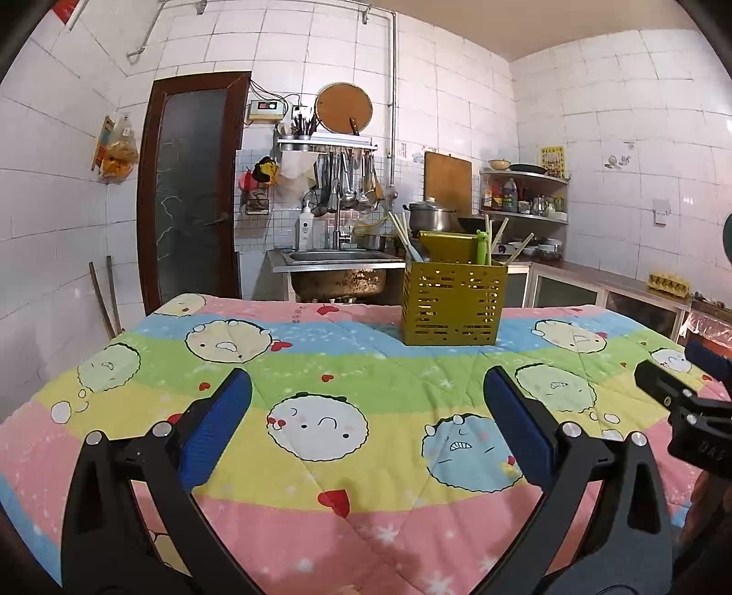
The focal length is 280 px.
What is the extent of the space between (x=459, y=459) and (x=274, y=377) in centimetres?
22.1

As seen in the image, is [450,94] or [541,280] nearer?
[541,280]

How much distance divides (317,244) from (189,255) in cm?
78.7

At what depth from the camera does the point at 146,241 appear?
127.8cm

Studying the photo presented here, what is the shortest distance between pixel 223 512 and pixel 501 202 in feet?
7.658

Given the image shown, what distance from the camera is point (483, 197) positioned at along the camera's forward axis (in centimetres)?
201.3

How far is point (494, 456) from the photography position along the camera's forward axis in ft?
0.637

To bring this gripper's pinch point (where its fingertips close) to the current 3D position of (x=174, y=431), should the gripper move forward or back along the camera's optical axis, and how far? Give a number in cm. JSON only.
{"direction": "back", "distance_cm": 7.0}

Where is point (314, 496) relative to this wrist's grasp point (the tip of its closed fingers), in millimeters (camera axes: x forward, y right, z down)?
(29, -36, 111)

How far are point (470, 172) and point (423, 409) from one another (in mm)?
2099

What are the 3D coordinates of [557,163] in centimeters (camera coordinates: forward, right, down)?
(175.9, 157.5, -105.6)

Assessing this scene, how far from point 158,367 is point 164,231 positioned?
1.460 m

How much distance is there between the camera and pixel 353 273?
1241mm

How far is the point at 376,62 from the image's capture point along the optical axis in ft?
4.864

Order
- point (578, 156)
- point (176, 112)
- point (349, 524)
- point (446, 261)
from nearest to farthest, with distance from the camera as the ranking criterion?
1. point (349, 524)
2. point (446, 261)
3. point (176, 112)
4. point (578, 156)

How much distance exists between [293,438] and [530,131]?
2.794 m

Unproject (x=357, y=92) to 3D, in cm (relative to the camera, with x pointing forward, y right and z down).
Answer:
(148.5, -5.5, -127.3)

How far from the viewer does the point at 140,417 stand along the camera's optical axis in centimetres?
19.1

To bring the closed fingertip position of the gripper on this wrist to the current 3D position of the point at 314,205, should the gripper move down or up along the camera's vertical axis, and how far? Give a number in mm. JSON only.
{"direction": "up", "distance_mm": 528}

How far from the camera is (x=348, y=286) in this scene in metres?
1.253

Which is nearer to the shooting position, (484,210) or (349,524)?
(349,524)

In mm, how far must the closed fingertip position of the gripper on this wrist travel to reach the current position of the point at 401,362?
243

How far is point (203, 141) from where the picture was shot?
4.177 ft

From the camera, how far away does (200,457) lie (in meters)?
0.064

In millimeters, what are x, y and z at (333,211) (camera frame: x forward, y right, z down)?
(1566, -188, -458)

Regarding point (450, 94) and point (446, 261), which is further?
point (450, 94)

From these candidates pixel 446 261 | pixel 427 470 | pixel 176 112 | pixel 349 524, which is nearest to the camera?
pixel 349 524
